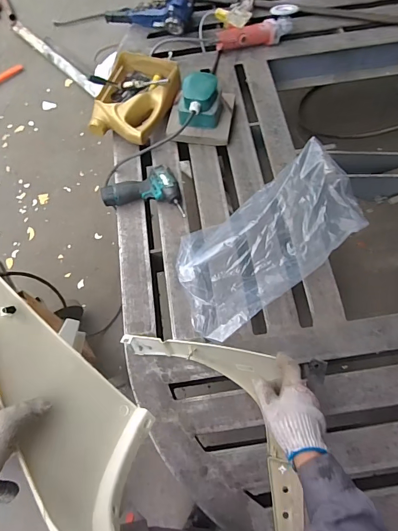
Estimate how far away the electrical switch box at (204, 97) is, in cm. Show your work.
Opposite edges: (199, 71), (200, 128)
True span ≈ 16.3 cm
Apparent span = √((200 − 199)² + (128 − 71)²) = 57 px
Focal length ≈ 360 px
Depth = focal length × true span / apparent span = 360 × 16.3 / 57 = 102.9 cm
